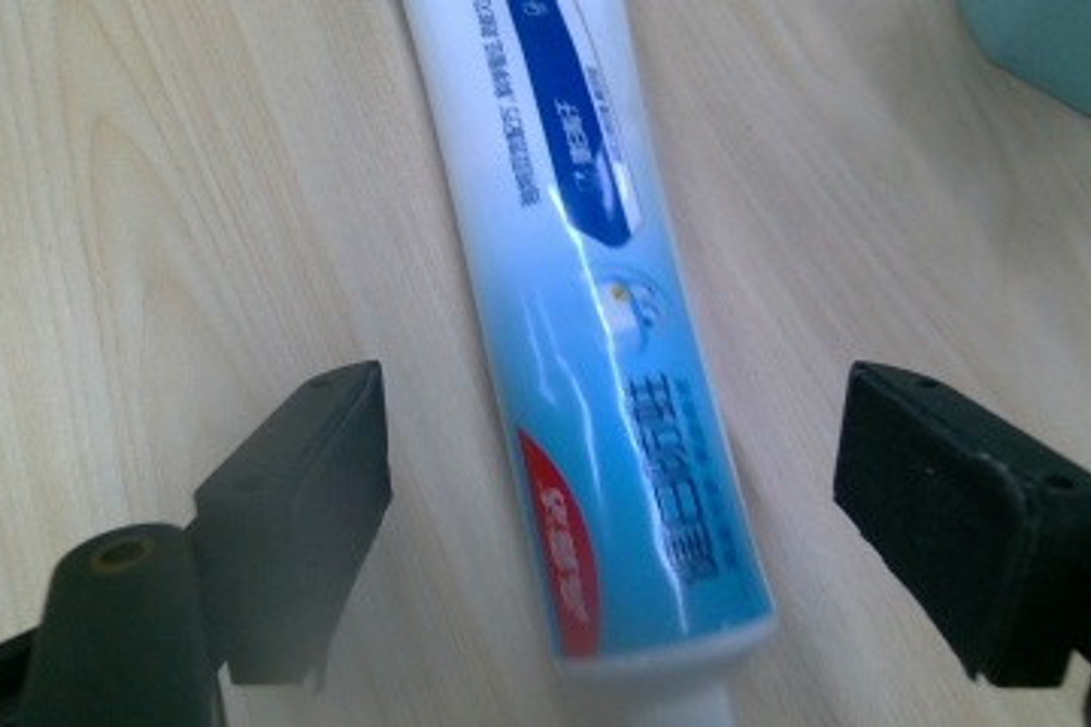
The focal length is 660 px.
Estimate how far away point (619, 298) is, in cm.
11.1
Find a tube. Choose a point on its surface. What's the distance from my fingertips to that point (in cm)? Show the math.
Where the fingertips would meet: pixel (605, 401), depth ~ 11.2 cm
Tube: pixel (601, 365), depth ~ 10.8 cm
Forward = object depth - fingertip depth = 10.8 - 11.2 = -0.4 cm
Right of the fingertips ~ -0.1 cm
Down from the fingertips ~ -0.6 cm
Distance = sqrt(forward**2 + right**2 + down**2) = sqrt((-0.4)**2 + (-0.1)**2 + (-0.6)**2) = 0.7 cm
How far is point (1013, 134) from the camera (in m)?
0.155
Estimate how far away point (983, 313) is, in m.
0.145
